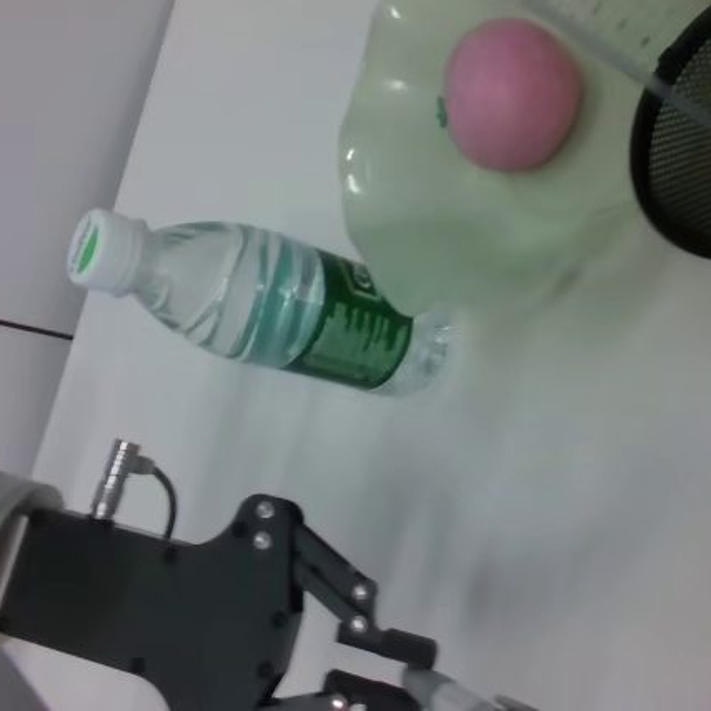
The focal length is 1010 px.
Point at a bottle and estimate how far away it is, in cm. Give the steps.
Location: (260, 307)
Endpoints: (68, 249), (445, 343)
Size in the image = √((445 - 68)² + (343 - 249)²) = 389 px
True size ≈ 17.7 cm
Distance from the camera = focal length × true size / size in the image = 1010 × 17.7 / 389 = 46.0 cm
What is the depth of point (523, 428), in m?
0.44
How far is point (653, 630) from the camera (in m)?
0.37
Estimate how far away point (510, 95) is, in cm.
42.8
